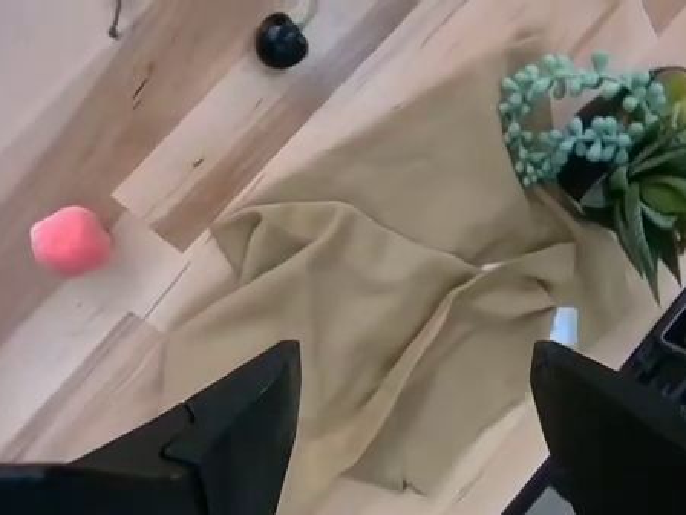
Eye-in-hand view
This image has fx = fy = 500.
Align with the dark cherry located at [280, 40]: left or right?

Left.

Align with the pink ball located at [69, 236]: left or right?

Left.

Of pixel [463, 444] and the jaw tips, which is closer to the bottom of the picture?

Pixel [463, 444].

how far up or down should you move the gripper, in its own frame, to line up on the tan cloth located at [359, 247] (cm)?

2.4 cm down.

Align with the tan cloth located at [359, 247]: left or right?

Left.

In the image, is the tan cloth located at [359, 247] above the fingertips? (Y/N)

Y.

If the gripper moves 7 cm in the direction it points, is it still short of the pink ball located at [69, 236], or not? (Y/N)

Y.

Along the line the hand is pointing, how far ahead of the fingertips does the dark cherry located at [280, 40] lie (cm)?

17.1 cm.

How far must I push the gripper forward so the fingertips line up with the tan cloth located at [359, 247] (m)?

0.176 m.

